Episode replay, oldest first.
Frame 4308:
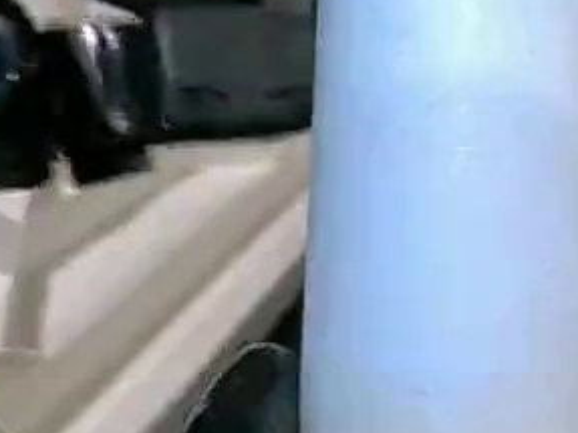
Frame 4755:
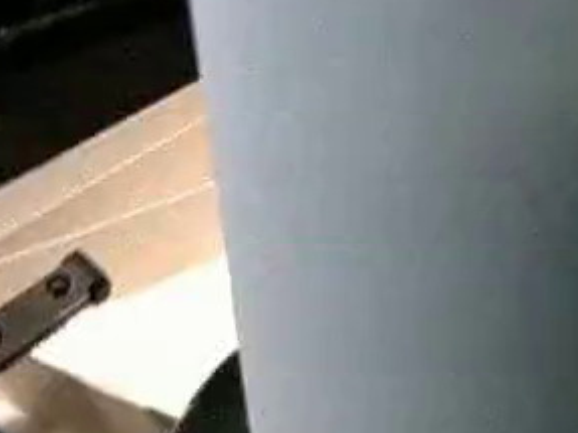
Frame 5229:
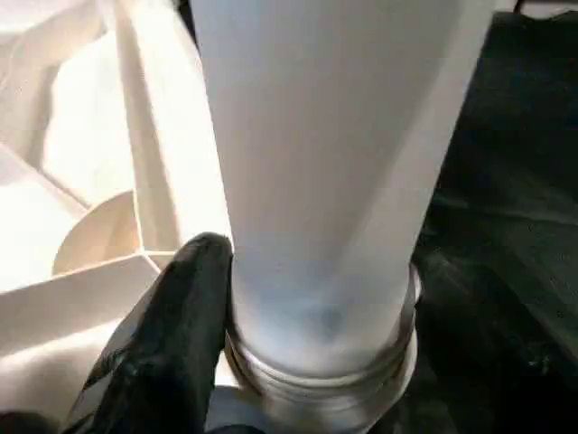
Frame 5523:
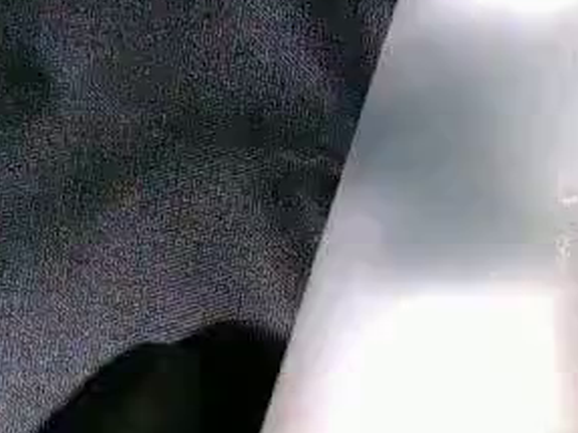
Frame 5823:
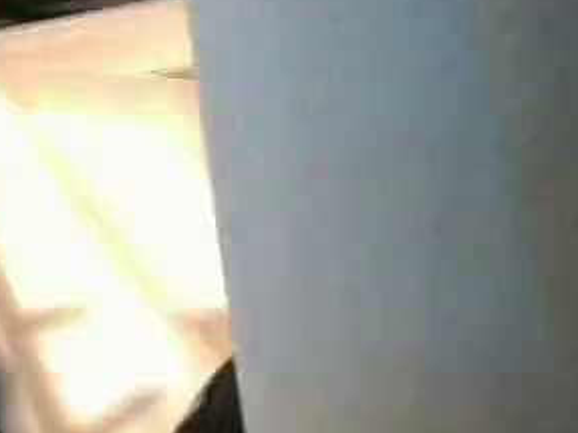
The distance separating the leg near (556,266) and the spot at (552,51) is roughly 0.01 m.
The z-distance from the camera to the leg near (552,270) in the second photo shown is 0.05 m.
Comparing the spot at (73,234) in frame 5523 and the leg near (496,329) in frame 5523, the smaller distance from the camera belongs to the leg near (496,329) in frame 5523.
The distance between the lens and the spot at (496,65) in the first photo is 0.10 m.
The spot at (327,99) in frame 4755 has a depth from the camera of 0.05 m.
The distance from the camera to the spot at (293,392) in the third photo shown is 0.08 m.
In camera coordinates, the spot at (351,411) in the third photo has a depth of 0.08 m.
